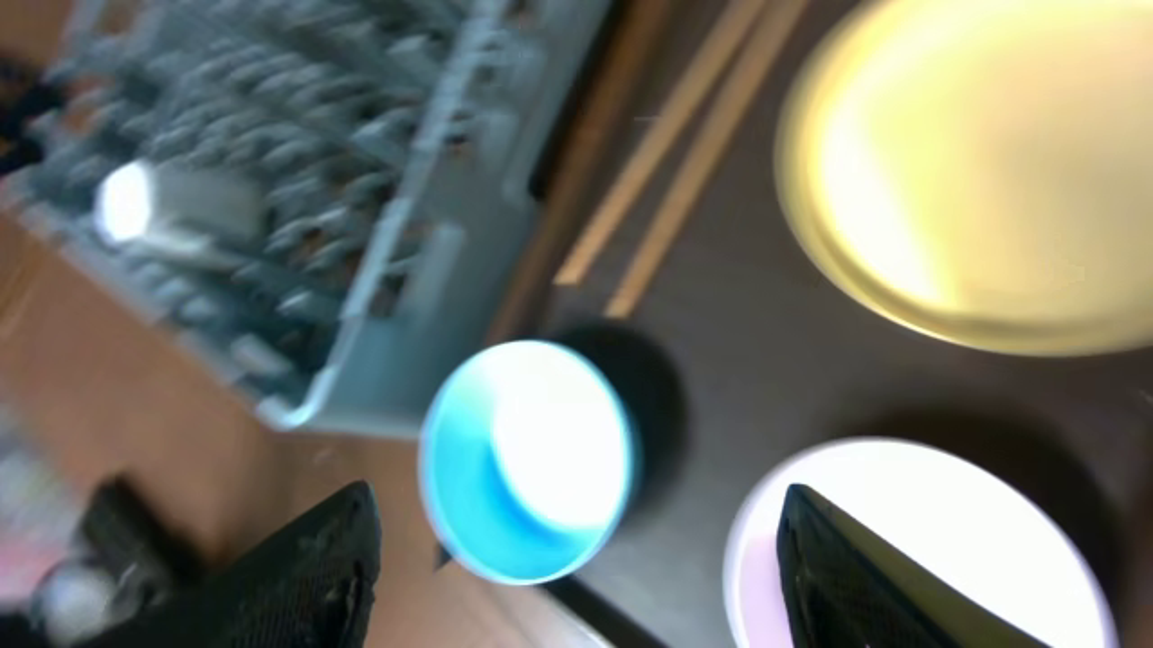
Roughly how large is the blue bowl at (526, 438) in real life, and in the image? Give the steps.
Real size ≈ 11.8 cm
Opposite edges: (528, 342), (528, 584)
Size in pixels = 584 − 342 = 242 px
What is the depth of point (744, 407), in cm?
29.3
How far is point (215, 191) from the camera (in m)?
0.459
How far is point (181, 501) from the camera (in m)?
0.488
